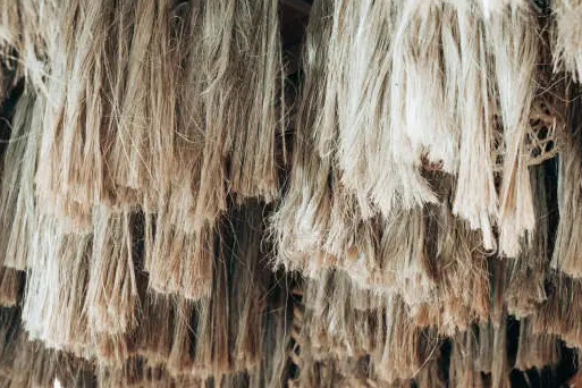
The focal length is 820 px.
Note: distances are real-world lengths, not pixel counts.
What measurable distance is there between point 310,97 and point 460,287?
0.60m

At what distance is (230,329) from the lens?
2.60 meters

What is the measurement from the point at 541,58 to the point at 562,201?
57cm

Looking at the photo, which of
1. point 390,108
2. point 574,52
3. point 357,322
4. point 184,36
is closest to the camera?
point 574,52

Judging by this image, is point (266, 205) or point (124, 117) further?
point (266, 205)

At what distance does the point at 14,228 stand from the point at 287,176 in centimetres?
76

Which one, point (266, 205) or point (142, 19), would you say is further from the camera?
point (266, 205)

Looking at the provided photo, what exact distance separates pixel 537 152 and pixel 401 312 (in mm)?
589

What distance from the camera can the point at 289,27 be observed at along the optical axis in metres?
2.53

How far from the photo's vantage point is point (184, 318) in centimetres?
248

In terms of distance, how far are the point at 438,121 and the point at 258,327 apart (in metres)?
1.30

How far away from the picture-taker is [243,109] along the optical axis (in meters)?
1.88

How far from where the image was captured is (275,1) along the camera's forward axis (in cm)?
193

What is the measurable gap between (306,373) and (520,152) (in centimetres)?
173

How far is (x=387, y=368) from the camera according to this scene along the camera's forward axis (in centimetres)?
240

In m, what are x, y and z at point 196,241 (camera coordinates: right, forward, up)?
(-0.22, 1.92, -0.11)

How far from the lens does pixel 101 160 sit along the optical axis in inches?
66.2

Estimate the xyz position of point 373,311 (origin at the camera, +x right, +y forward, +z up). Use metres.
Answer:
(0.26, 2.54, -0.36)

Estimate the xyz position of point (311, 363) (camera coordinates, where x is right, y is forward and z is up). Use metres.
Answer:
(0.08, 3.04, -0.63)

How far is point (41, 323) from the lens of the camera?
2002mm

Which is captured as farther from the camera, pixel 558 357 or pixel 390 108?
pixel 558 357

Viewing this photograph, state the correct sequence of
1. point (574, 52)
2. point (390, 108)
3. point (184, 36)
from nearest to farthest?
1. point (574, 52)
2. point (390, 108)
3. point (184, 36)

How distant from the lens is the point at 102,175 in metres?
1.68
